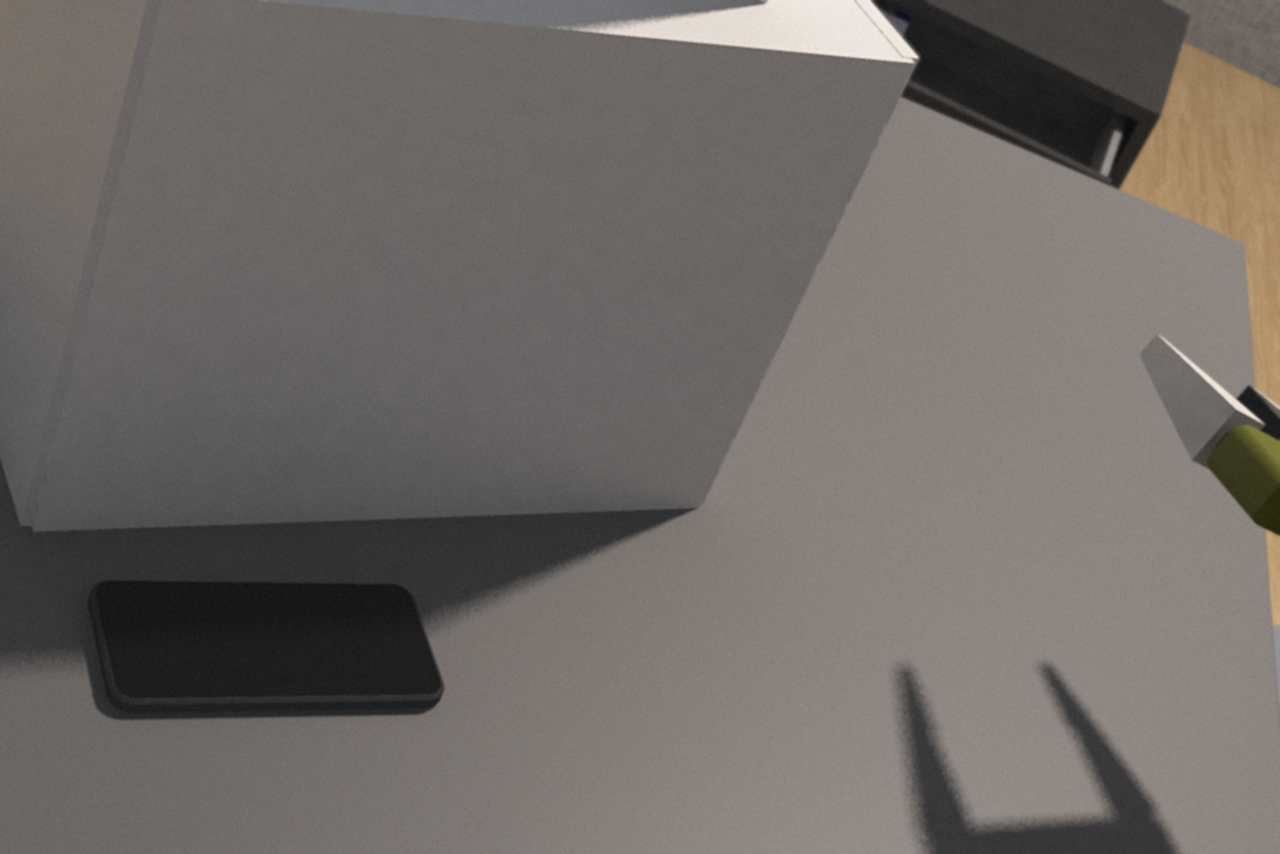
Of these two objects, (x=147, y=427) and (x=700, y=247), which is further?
(x=700, y=247)

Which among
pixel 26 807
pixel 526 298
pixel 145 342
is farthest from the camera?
pixel 526 298

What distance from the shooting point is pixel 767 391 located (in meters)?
1.212

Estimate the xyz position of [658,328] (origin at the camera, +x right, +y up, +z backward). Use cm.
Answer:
(0.9, 4.5, -100.5)

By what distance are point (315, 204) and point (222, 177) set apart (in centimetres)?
4.3

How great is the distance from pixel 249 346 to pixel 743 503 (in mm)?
313

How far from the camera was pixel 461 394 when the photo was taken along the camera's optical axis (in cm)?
98.2

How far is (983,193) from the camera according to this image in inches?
58.71

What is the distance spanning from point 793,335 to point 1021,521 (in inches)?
6.84

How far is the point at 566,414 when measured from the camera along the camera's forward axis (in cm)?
102.0

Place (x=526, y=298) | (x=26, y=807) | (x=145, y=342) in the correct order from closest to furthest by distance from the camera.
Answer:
1. (x=26, y=807)
2. (x=145, y=342)
3. (x=526, y=298)

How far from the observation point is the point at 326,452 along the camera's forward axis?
97.3 centimetres

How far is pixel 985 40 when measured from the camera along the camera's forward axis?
2320 millimetres

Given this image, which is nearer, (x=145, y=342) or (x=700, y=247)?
(x=145, y=342)

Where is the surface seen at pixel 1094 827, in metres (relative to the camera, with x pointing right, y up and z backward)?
(0.214, -0.188, -1.024)

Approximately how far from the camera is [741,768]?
0.972 m

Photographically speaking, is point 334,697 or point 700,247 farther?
point 700,247

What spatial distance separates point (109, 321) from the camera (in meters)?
0.872

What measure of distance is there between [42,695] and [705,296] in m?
0.344

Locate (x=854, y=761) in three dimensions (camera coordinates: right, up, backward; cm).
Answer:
(9.9, -15.4, -100.2)

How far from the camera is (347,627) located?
0.943 metres

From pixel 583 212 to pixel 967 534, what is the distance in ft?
1.131

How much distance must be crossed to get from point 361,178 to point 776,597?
1.069 feet
